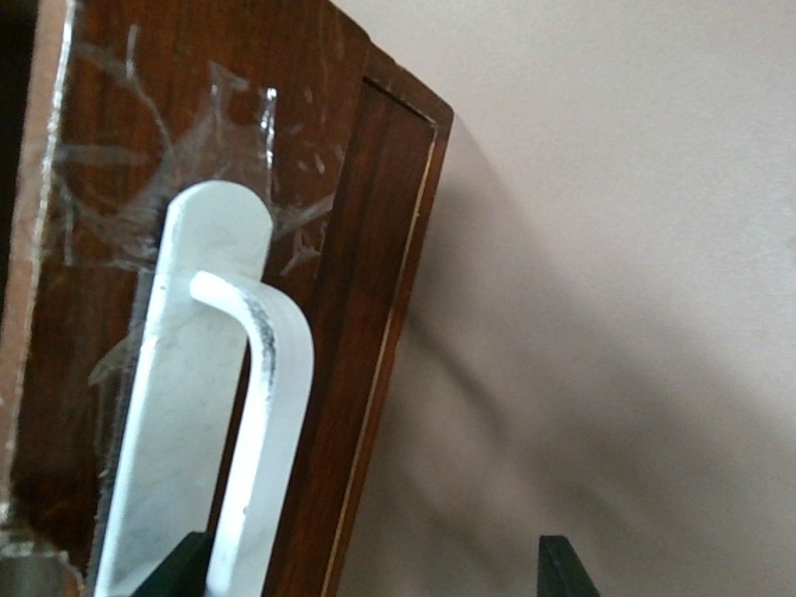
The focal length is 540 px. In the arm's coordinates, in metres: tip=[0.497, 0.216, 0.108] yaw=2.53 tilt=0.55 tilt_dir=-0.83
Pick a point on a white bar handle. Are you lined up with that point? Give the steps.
White bar handle: at (244, 461)
Going straight down, the gripper lands at: (513, 436)
Gap right in the image ≈ -0.009 m
Gap up in the image ≈ 0.025 m (measured parallel to the ground, though from here the point appears below the landing spot)
Image right, in the arm's axes = (cos(yaw), sin(yaw)) = (cos(2.53), sin(2.53)) = (-0.819, 0.574)
Image up, in the arm's axes = (-sin(yaw), cos(yaw)) = (-0.574, -0.819)
Move = gap right * image right + gap up * image up = -0.009 * (-0.819, 0.574) + 0.025 * (-0.574, -0.819) = (-0.007, -0.026) m
Goal = tip + move = (0.497, 0.216) + (-0.007, -0.026) = (0.490, 0.190) m
Length of the move = sqrt((-0.007)^2 + (-0.026)^2) = 0.027 m
Lined up (within 0.02 m)? 0.027 >= 0.02, so no
